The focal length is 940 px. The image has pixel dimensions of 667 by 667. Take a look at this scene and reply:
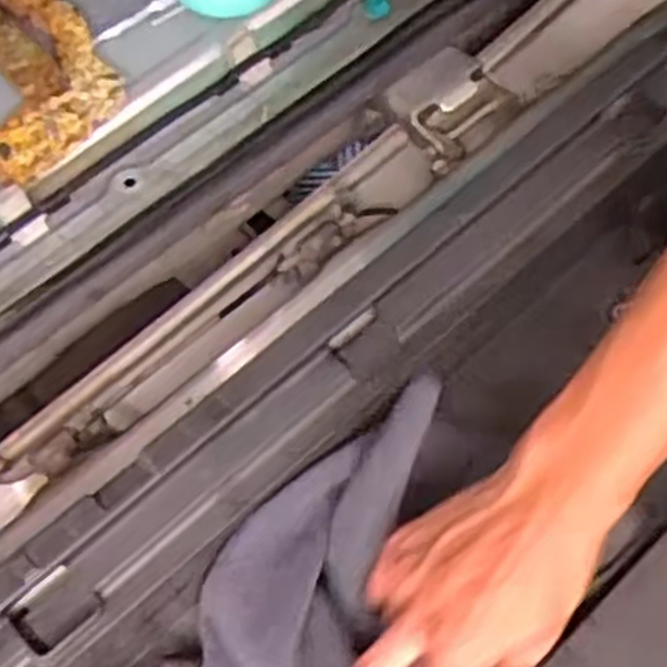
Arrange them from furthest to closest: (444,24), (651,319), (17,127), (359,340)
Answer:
1. (444,24)
2. (17,127)
3. (359,340)
4. (651,319)

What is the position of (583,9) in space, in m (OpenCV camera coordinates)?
(0.183, -0.236, 0.710)

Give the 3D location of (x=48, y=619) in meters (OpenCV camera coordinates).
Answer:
(-0.138, 0.139, 0.444)

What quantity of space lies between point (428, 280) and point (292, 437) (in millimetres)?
122

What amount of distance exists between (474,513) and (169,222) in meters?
0.257

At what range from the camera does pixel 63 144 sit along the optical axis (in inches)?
22.93

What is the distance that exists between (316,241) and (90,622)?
0.889 feet

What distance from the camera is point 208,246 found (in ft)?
2.235

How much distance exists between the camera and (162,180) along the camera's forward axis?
1.905ft

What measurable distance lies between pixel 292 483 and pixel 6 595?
152mm

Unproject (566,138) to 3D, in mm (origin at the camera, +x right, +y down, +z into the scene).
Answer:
(142, -119, 588)

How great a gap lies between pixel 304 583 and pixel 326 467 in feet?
0.212

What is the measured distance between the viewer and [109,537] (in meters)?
0.454

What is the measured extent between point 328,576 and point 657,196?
0.314 metres

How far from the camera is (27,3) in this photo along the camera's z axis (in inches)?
24.89

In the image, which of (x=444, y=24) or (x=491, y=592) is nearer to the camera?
(x=491, y=592)

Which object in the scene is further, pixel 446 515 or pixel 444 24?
pixel 444 24

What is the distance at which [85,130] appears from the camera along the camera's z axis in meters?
0.588

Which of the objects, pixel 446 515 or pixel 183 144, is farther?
pixel 183 144

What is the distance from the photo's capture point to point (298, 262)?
59.8 centimetres

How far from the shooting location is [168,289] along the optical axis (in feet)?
2.189

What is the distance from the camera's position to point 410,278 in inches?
21.13

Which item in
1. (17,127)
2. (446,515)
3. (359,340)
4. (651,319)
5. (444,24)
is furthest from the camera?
(444,24)
